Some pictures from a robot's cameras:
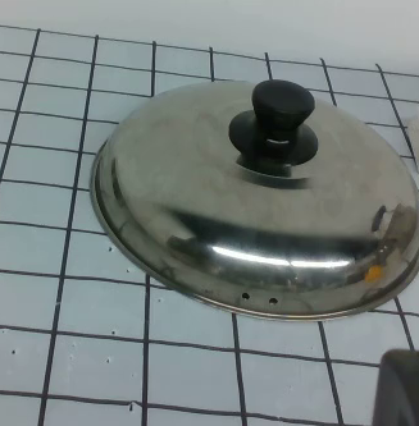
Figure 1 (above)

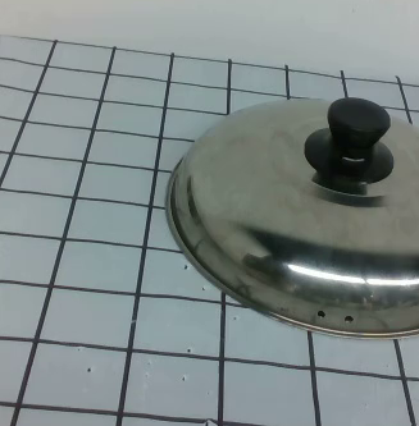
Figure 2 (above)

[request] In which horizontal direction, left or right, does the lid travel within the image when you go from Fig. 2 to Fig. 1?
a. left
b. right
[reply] a
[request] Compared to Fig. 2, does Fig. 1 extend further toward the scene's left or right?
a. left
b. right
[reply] b
